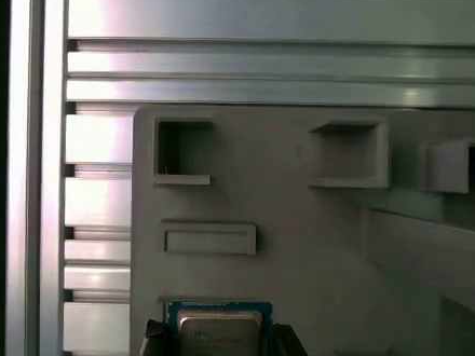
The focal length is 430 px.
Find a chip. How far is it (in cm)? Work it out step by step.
Pixel: (222, 336)
Edge pixels: (179, 352), (266, 352)
Apparent size = 266 - 179 = 87 px
Actual size ~ 3.0 cm
Depth = focal length * actual size / apparent size = 430 * 3.0 / 87 = 14.8 cm
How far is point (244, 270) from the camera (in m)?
0.262
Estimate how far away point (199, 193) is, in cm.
26.3
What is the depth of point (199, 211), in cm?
26.3
